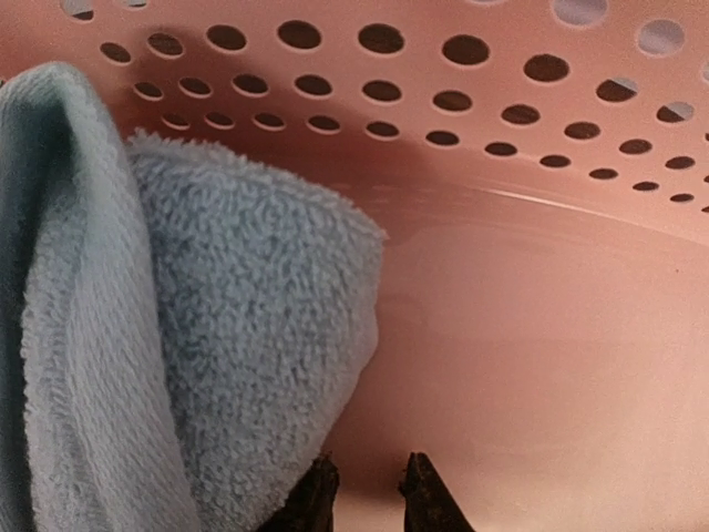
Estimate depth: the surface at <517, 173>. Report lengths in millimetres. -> 89 mm
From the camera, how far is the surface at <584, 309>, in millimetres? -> 95 mm
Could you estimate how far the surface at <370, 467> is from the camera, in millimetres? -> 94 mm
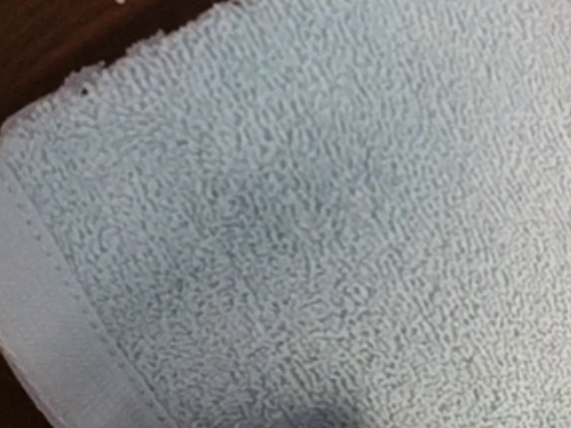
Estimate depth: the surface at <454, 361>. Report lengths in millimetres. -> 105 mm
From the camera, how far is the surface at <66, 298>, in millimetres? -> 96 mm
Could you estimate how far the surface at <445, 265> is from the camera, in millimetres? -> 106 mm
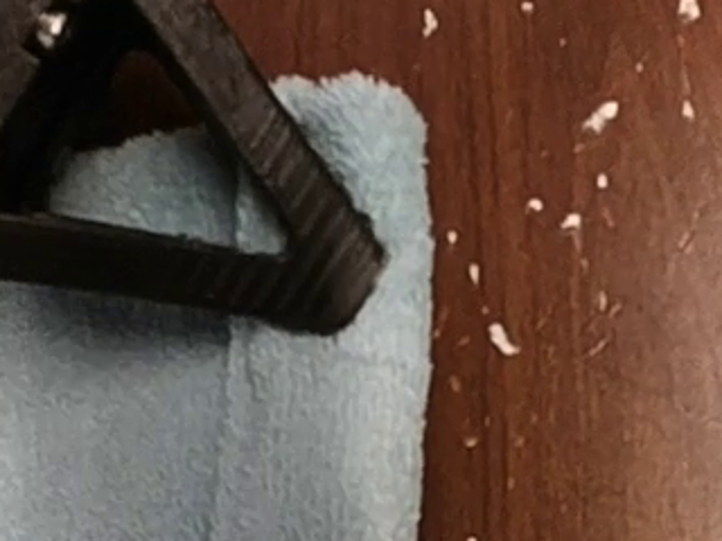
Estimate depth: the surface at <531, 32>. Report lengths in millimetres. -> 146 mm
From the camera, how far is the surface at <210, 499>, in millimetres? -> 118 mm
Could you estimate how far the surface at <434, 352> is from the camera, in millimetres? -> 131 mm
